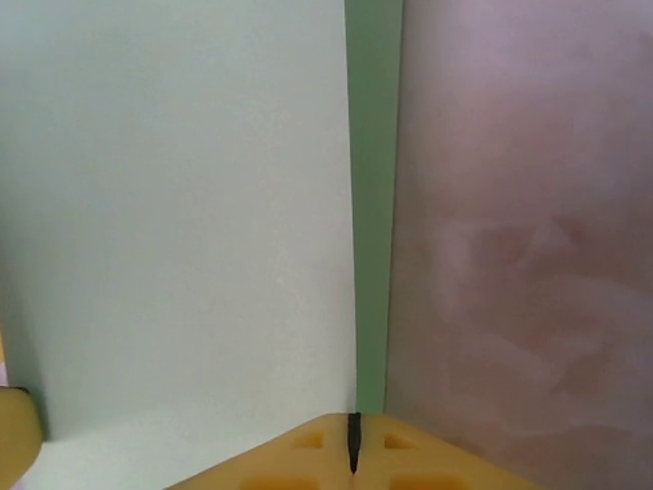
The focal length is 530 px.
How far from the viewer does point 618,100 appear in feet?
0.229

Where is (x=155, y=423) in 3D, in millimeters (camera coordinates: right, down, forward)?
(-35, 37, 109)

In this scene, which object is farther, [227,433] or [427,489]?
[227,433]

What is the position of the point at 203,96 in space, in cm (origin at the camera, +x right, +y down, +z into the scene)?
(-2.1, -2.6, 9.2)

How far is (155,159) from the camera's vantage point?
0.097 metres

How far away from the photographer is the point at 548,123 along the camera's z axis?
7.6 centimetres

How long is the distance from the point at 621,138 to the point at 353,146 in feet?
0.130

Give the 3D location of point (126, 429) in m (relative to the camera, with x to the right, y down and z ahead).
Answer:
(-0.042, 0.039, 0.112)

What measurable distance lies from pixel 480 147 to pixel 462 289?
0.078 ft

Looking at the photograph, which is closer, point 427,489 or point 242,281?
point 427,489

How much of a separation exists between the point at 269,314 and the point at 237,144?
0.030 metres

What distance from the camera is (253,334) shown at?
97 mm

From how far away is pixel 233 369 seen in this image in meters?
0.100

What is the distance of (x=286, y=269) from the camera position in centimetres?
9.3

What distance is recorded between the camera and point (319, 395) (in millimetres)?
96

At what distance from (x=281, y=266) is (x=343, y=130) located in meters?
0.026

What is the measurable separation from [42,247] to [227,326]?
4.4cm

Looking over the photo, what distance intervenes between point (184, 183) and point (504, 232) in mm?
56

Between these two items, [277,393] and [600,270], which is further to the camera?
[277,393]

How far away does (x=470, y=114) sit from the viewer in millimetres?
82

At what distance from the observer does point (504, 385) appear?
87mm
